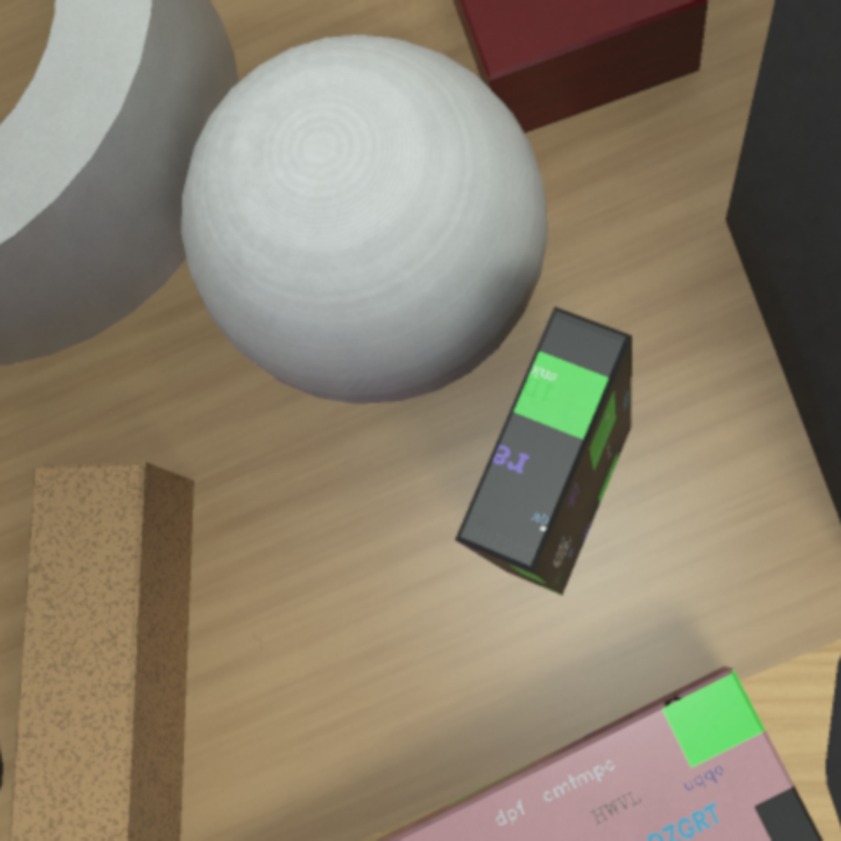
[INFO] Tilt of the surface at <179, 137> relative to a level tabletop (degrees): 90
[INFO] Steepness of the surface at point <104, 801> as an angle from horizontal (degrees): 0
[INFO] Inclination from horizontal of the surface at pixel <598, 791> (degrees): 0
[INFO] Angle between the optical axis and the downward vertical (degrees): 16
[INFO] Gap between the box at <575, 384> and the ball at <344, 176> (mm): 13
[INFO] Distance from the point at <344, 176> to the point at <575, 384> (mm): 51
